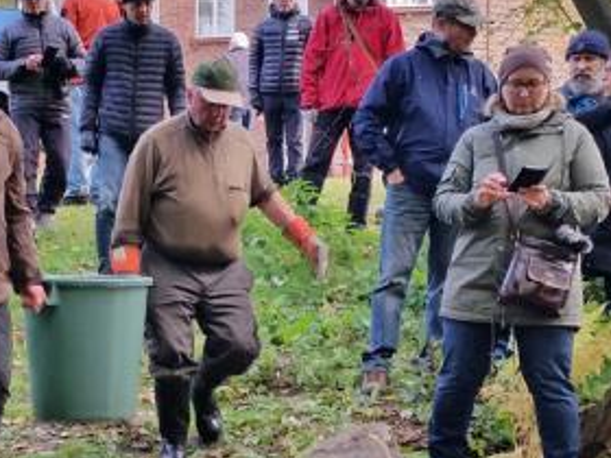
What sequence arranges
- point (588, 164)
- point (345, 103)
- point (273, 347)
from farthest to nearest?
point (345, 103), point (273, 347), point (588, 164)

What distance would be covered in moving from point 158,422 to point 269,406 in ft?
3.14

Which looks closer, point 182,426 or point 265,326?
point 182,426

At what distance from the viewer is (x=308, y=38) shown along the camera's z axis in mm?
12973

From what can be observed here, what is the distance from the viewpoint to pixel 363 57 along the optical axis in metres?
12.2

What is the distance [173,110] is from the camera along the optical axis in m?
11.0

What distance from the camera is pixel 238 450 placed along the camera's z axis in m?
8.05

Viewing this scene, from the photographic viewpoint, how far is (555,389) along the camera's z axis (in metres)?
6.99

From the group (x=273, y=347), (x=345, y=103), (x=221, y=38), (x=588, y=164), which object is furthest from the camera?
(x=221, y=38)

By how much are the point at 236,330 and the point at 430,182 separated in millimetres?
1707

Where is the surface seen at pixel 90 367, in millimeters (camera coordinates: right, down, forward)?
(-1181, 760, 8180)

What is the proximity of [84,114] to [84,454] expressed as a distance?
12.5 feet

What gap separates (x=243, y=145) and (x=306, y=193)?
5069 millimetres

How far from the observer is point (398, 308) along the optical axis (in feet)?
28.7

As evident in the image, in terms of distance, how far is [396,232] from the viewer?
341 inches

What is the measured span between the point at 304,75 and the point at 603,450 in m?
5.54

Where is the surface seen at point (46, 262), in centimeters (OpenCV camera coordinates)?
(-207, 27, 1194)

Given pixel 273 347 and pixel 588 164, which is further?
pixel 273 347

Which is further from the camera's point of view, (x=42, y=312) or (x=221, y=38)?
(x=221, y=38)

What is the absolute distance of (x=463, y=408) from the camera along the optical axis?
736 cm

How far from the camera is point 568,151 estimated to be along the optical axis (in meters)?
7.10

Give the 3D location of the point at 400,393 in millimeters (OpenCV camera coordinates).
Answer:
(555, 967, 8844)

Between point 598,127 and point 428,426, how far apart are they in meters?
1.87
